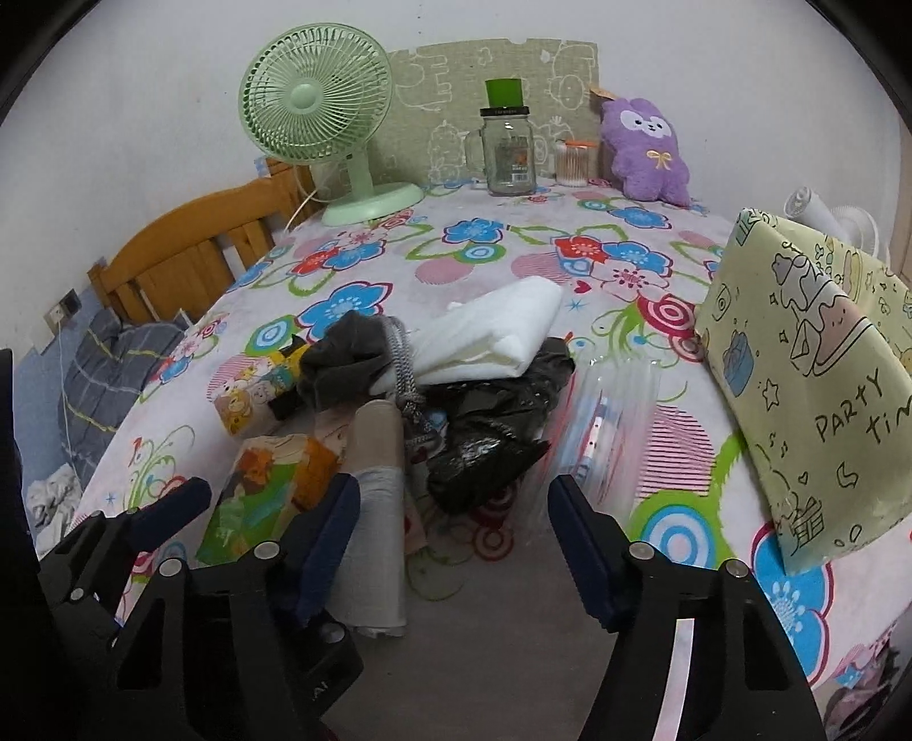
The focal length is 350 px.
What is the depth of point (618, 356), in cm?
19.6
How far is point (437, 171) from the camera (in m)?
0.564
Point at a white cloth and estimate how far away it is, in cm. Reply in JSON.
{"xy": [492, 336], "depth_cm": 12.6}
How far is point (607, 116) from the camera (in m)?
0.405
